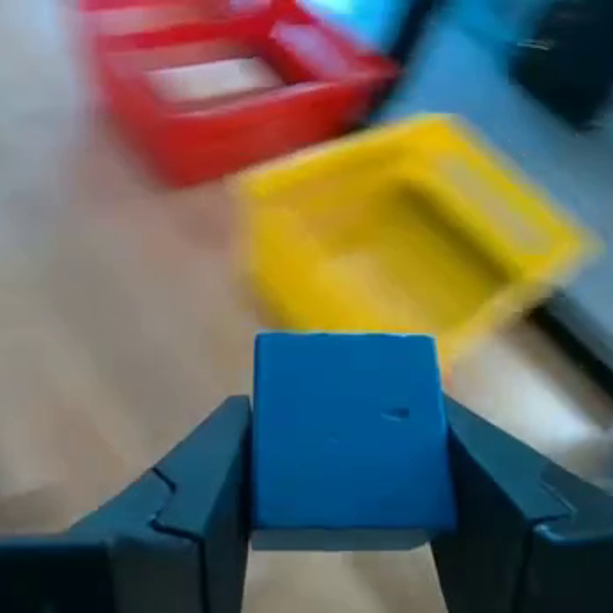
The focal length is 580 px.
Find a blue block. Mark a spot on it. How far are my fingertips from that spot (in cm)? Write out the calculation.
Where the fingertips would meet: at (332, 419), depth: about 10.9 cm
Blue block: at (351, 484), depth: about 8.0 cm
Forward = object depth - fingertip depth = 8.0 - 10.9 = -2.9 cm
Right of the fingertips: about 0.0 cm
Down from the fingertips: about 0.4 cm
Straight-line distance = sqrt(forward^2 + right^2 + down^2) = sqrt((-2.9)^2 + 0.0^2 + 0.4^2) = 2.9 cm
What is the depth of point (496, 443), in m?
0.082
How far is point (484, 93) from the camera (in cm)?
178.5
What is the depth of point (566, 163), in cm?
165.7
